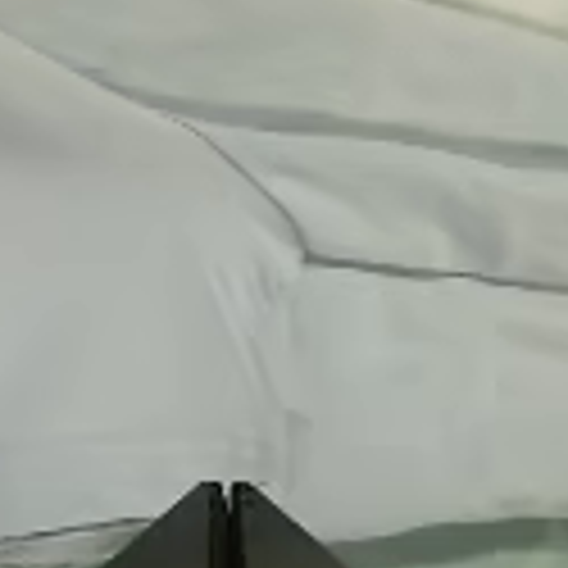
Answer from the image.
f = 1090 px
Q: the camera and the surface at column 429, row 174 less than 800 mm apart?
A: yep
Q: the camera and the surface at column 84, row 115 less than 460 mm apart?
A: yep
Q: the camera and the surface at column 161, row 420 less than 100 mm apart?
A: nope
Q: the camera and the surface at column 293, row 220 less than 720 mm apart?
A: yep
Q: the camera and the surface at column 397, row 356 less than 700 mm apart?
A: yep
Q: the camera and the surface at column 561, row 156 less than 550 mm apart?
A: yep
